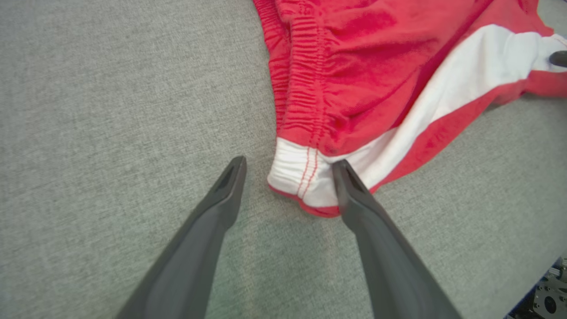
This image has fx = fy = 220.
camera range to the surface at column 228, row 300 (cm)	9.6
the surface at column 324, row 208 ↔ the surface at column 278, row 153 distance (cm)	3.4
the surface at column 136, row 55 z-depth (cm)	12.5
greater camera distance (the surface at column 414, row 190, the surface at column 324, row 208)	surface at column 414, row 190
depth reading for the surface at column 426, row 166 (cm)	13.1
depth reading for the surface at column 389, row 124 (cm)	10.5
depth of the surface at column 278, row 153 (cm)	9.1
